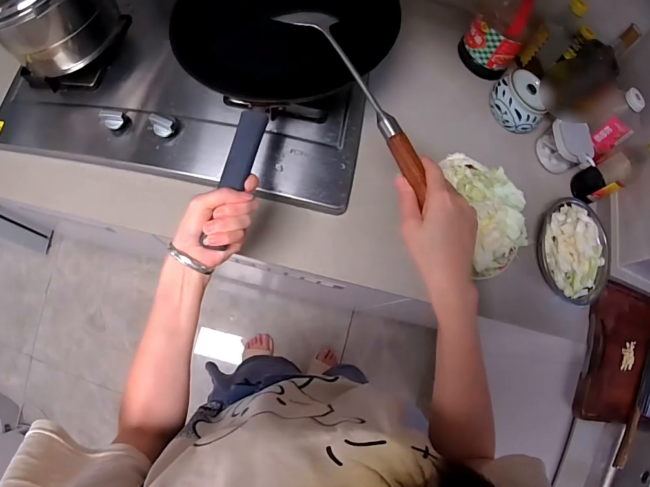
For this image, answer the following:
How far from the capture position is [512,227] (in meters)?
0.594

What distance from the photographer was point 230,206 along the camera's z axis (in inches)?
15.55

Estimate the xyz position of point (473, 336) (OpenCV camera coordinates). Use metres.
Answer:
(0.141, 0.082, 0.344)

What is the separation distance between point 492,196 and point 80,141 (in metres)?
0.844

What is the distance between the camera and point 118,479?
22.0cm

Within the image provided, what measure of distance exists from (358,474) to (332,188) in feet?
1.490

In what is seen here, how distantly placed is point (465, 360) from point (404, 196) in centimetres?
16.4

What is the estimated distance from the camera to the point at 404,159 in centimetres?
38.4

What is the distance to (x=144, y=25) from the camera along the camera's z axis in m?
0.700

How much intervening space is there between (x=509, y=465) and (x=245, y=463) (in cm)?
22.9

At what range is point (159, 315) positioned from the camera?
0.389 metres

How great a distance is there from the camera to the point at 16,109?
58.5 centimetres

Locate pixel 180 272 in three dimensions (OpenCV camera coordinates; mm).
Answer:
(-151, 30, 397)

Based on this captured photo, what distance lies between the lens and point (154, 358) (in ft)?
1.218

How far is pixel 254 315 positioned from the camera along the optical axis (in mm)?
1436

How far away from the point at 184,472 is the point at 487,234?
1.661 ft

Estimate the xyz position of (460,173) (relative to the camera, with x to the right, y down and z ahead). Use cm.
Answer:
(20.9, -10.5, 57.3)
